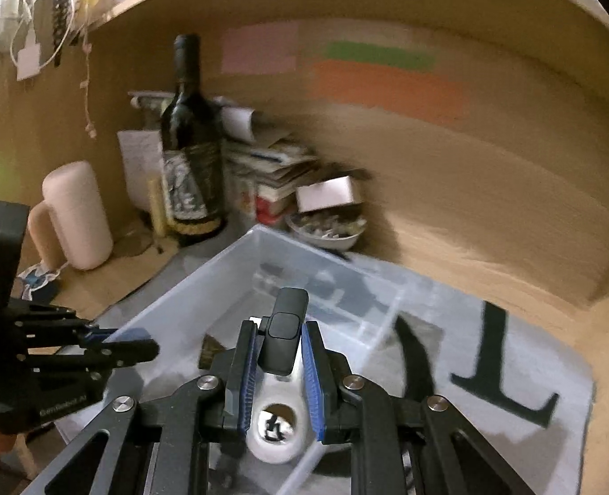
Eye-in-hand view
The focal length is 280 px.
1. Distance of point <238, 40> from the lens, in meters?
0.356 metres
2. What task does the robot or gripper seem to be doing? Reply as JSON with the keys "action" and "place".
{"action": "gripping a white object with a dark grey end", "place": "over a clear plastic container"}
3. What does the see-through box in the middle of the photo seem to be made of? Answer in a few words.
Clear plastic
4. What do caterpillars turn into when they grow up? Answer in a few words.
Butterflies or moths
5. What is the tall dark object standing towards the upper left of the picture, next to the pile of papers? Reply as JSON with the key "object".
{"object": "bottle"}
